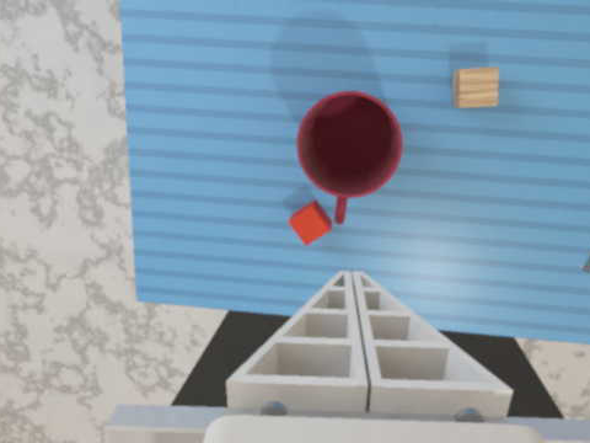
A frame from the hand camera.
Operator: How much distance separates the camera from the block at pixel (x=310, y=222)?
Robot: roughly 48.3 centimeters
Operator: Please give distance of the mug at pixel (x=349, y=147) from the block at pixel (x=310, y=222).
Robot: roughly 9.0 centimeters
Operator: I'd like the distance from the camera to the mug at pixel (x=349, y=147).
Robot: roughly 48.5 centimeters
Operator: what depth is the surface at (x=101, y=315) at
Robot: roughly 154.9 centimeters
